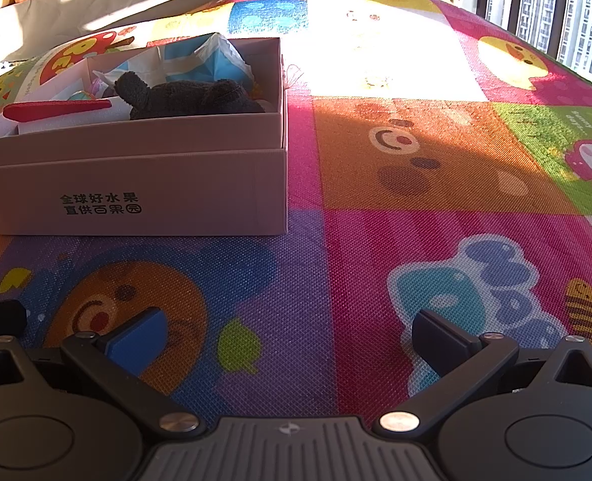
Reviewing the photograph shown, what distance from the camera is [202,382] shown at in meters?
0.132

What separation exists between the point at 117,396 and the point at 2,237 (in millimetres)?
203

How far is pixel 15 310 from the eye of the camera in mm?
127

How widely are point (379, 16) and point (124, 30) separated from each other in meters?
0.333

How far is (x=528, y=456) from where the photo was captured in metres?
0.041

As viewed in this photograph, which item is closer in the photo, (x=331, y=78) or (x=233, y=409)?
(x=233, y=409)

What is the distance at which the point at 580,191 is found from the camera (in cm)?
23.8

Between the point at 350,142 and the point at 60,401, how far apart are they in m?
0.254

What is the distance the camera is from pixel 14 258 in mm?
175

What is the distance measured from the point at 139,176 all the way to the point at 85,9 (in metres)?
1.485

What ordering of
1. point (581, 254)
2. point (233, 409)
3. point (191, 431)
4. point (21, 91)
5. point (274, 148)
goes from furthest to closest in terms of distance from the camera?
point (21, 91) → point (581, 254) → point (274, 148) → point (233, 409) → point (191, 431)

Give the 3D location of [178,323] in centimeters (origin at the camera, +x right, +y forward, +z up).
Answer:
(-5.0, 15.2, -3.6)

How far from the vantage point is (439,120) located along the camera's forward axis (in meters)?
0.312

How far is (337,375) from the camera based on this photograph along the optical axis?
0.136m

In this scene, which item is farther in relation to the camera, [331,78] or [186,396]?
[331,78]

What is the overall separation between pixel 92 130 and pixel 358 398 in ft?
0.529

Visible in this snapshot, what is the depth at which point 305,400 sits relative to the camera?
0.420 feet

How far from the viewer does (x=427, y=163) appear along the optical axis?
0.257 metres

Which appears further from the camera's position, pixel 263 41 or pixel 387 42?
pixel 387 42

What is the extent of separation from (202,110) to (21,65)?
19.18 inches

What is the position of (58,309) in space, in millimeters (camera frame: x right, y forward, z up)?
(-113, 151, -35)

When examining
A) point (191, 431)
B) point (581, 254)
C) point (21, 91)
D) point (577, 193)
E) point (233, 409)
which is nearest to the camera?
point (191, 431)

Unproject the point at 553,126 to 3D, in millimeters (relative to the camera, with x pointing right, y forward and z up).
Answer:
(271, 310, 116)
